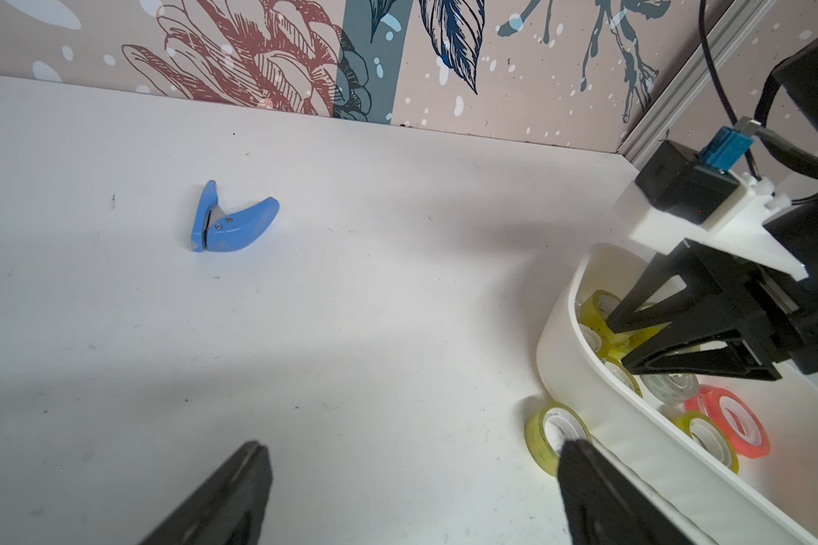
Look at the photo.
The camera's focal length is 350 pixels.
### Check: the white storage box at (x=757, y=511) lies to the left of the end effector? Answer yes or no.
no

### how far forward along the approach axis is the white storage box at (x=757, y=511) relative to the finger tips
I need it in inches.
approximately 2.2 inches

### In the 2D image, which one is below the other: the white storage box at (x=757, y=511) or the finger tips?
the white storage box at (x=757, y=511)

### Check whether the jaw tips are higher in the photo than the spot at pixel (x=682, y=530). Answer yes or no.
yes

